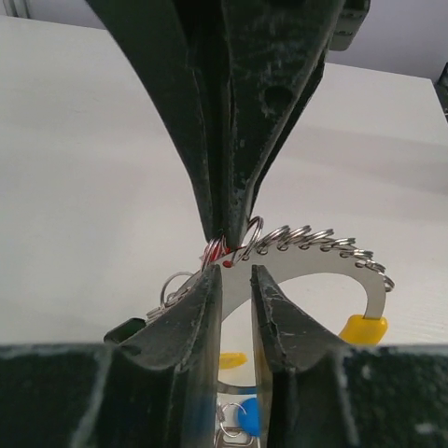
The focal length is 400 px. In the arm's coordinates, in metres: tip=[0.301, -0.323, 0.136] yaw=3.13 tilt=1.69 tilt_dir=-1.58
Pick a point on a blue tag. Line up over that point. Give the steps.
Blue tag: pixel (247, 417)
Where the gripper would land: (235, 274)
Error right in the image ~ 0.014 m
Error up in the image ~ -0.002 m
Image right, in the arm's axes = (cos(yaw), sin(yaw)) = (cos(3.13), sin(3.13)) = (-1.000, 0.012)
Image up, in the arm's axes = (-sin(yaw), cos(yaw)) = (-0.012, -1.000)
Move = error right * image right + error up * image up = 0.014 * (-1.000, 0.012) + (-0.002) * (-0.012, -1.000) = (-0.014, 0.002) m
Target = tip + move = (0.301, -0.323) + (-0.014, 0.002) = (0.287, -0.321) m
Distance to move = sqrt((-0.014)**2 + 0.002**2) = 0.014 m
Already lined up (within 0.02 m)? 0.014 < 0.02, so yes
